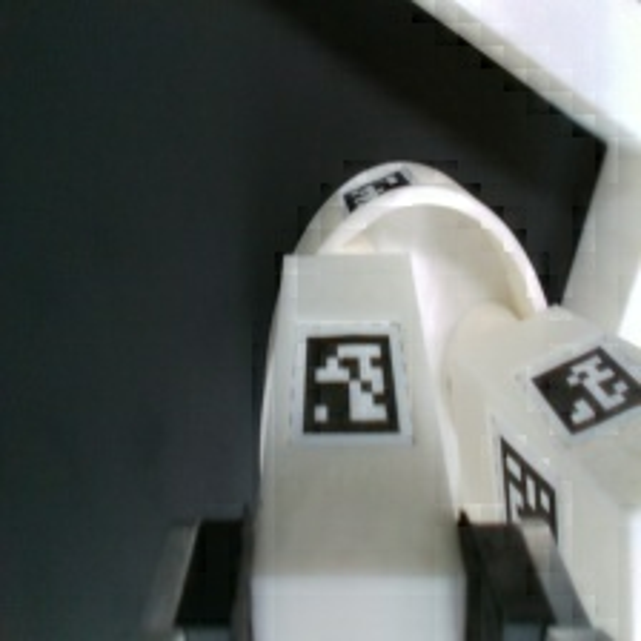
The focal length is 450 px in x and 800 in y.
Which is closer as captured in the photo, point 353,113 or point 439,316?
point 439,316

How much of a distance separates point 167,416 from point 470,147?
0.129m

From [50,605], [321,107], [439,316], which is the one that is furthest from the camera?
[50,605]

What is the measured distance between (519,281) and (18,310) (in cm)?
17.1

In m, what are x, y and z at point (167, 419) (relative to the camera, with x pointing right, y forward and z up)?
(-0.061, 0.177, -0.023)

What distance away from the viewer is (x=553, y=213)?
176 millimetres

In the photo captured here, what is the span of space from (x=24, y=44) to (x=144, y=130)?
0.040 metres

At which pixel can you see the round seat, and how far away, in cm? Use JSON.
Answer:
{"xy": [430, 236], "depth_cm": 13.5}

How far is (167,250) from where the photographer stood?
165mm

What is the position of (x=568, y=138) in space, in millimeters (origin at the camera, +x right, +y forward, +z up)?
(92, 172, 38)

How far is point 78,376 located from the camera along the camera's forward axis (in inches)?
6.71

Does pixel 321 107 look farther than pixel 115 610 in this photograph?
No

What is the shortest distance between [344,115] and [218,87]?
0.045 metres

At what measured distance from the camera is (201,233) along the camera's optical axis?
16.5 cm

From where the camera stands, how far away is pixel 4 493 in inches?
6.91

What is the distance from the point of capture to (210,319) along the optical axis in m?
0.171

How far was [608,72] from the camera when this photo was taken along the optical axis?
5.43 inches

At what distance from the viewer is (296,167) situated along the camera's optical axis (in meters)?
0.165
